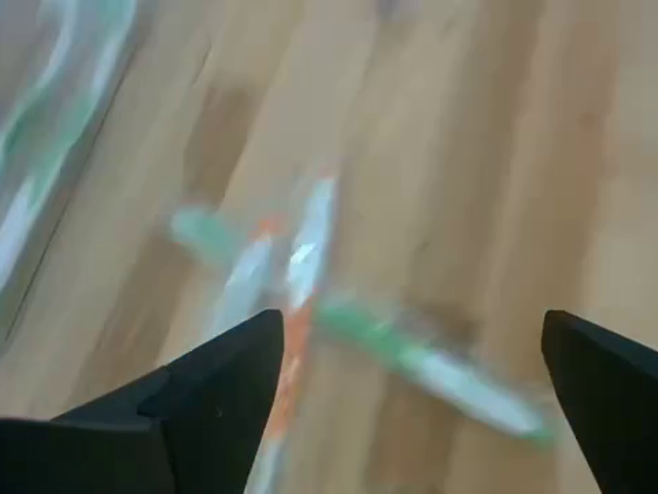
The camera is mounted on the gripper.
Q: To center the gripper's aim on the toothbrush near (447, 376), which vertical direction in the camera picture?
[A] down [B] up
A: A
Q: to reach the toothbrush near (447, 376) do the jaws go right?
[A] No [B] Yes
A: B
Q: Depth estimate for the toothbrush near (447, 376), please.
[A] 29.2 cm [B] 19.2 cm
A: B
